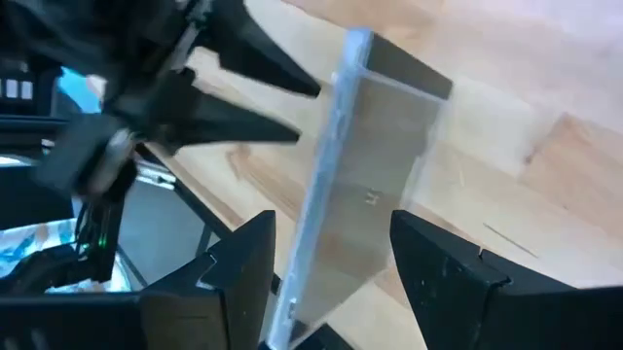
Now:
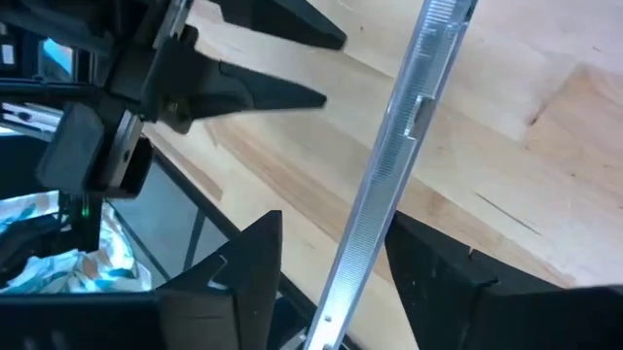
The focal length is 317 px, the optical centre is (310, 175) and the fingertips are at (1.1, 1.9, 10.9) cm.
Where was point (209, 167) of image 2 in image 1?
[232, 200]
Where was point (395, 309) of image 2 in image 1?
[408, 326]
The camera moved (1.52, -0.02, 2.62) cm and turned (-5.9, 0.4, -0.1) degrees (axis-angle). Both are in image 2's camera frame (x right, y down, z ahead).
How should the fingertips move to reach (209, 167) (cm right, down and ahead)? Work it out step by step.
Match in image 1: (232, 200)
Lens distortion: small
With the camera's turn undone = (232, 200) rotated by (5.9, -0.4, 0.1) degrees = (230, 167)
Disparity in x = 230 - 209 = 21 px
Pixels from centre = 230 - 310 = -80 px
Depth = (focal length * move right - pixels from centre * move ahead) / disparity = (317 * 1.52 - (-80) * 2.62) / 21 = (481.84 - (-209.6)) / 21 = 691.44 / 21 = 32.9 cm
Right of the camera = (x - centre x) * depth / focal length = (209 - 310) * 32.9 / 317 = -10.5 cm
Down from the camera = (y - centre y) * depth / focal length = (167 - 175) * 32.9 / 317 = -0.8 cm
Offset = (right, down, depth) - fingertips = (-10.5, -0.8, 32.9) - (1.1, 1.9, 10.9) = (-11.6, -2.7, 22.0) cm
If I closed now, would that point be between the fingertips? no
